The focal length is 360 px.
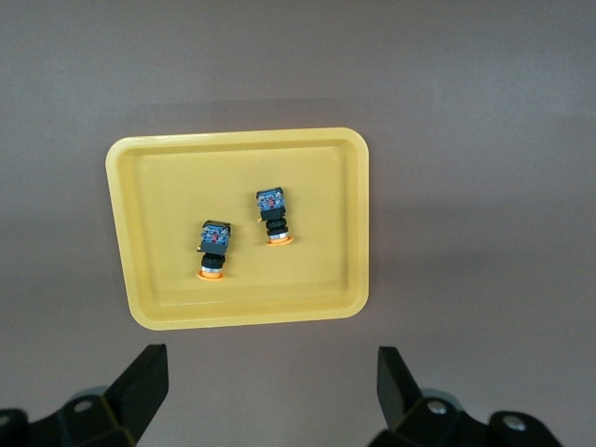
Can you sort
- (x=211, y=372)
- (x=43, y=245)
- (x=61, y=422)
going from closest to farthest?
1. (x=61, y=422)
2. (x=43, y=245)
3. (x=211, y=372)

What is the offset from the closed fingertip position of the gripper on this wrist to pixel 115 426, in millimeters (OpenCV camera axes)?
(-42, -2, -62)

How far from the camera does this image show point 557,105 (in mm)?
493

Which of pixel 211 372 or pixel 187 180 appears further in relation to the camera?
pixel 211 372

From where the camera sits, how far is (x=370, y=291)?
1.767ft

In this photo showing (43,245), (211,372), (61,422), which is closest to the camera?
(61,422)

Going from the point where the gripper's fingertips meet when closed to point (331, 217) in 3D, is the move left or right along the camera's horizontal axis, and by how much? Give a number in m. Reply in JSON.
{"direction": "right", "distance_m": 0.054}

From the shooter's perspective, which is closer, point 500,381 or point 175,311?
point 175,311

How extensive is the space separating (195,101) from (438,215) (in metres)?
0.369

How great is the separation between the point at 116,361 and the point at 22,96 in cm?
38.8

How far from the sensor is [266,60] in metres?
0.459

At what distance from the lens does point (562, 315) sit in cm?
56.6

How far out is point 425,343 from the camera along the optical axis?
563mm

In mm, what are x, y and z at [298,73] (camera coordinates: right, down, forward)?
(-2, -197, 465)

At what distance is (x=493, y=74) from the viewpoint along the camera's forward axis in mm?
479

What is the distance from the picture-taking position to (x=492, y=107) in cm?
48.8

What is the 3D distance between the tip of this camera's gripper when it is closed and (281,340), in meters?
0.402

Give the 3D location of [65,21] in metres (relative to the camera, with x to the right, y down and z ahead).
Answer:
(-0.287, -0.249, 0.437)

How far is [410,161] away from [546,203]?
21.7 cm

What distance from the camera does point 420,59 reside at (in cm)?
46.9

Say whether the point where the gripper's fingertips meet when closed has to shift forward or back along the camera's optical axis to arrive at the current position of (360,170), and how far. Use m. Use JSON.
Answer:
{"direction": "forward", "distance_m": 0.308}

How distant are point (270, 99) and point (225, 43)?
0.087 metres

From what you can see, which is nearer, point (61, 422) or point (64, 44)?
point (61, 422)

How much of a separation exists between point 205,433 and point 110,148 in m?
0.460

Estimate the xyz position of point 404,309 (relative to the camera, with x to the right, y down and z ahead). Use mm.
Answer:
(159, 129, 548)

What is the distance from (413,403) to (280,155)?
409mm

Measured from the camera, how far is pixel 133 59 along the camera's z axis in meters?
0.451
